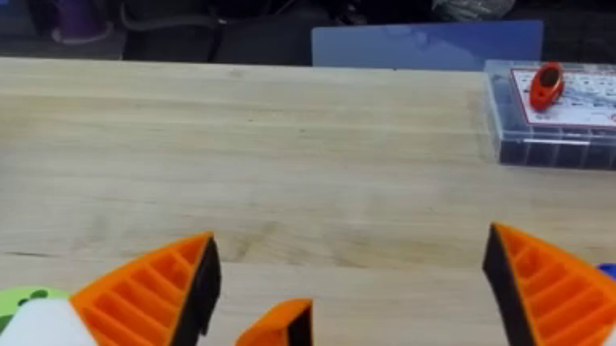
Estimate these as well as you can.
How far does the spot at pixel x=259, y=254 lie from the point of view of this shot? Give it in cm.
41.7 cm

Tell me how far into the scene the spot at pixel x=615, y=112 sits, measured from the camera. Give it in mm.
497 mm

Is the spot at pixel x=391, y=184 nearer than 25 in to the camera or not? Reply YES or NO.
YES

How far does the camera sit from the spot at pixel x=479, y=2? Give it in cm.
158.7 cm

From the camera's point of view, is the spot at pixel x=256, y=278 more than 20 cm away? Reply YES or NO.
YES

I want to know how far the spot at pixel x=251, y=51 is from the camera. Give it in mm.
1670 mm

